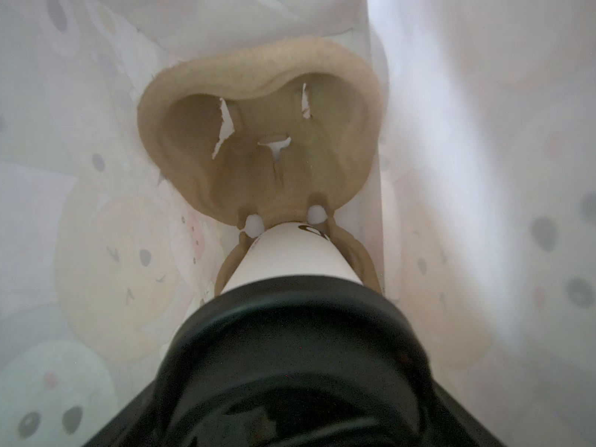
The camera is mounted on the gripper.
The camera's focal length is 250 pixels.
- I'd like the distance from the camera to pixel (164, 373). Tell me briefly.
- Maybe 6.5 cm.
- Estimate the distance between the camera and pixel (459, 425). Tell me briefly.
- About 6.3 cm.
- What is the depth value of pixel (229, 297)? Tell me briefly.
- 6.5 cm from the camera.
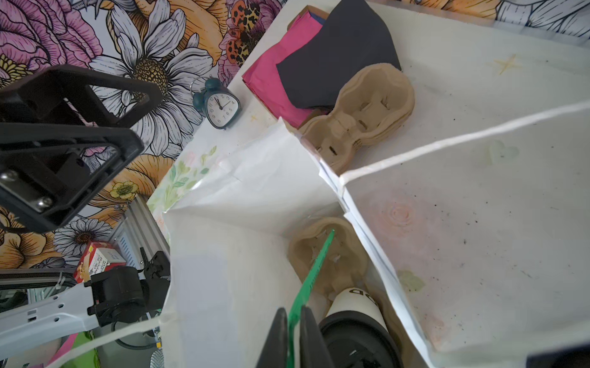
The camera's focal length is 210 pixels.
- I'd like the distance from the camera to the takeout coffee at pixel (353, 302). Tell me briefly.
- Maybe 23.6 cm.
- Estimate the distance between the camera and the small clock at pixel (219, 108). Tell me briefly.
- About 51.6 cm.
- What is the depth value of the brown pulp carrier at pixel (344, 257)? Tell me briefly.
- 33.1 cm from the camera.
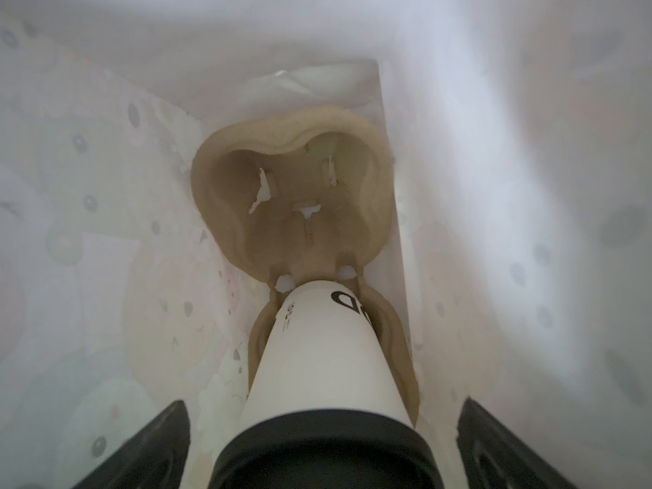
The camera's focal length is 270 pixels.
- I'd like the distance from the camera to pixel (562, 472). Tell me briefly.
- Maybe 11.0 cm.
- Estimate the distance between the camera and pixel (514, 446). Tell me briefly.
- About 6.8 cm.
- What is the depth value of pixel (537, 459)? Tell me briefly.
- 6.5 cm from the camera.
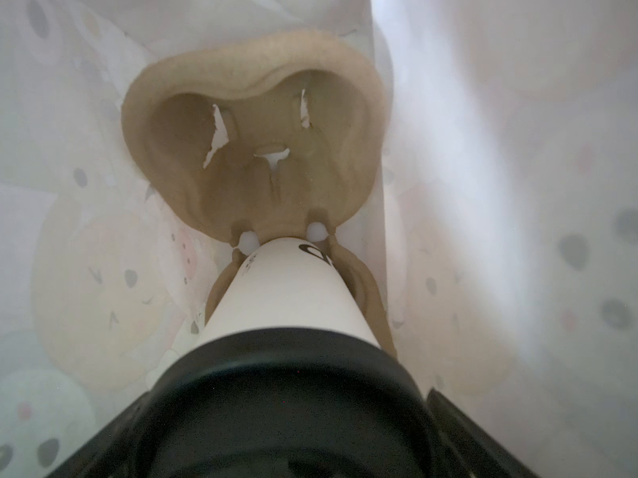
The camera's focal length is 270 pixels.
- I'd like the distance from the camera to pixel (467, 419). Tell me briefly.
- Maybe 8.0 cm.
- Estimate the distance between the camera and pixel (582, 202). Tell me briefly.
- About 19.6 cm.
- What is the depth value of pixel (159, 457)? Tell me briefly.
- 5.4 cm from the camera.
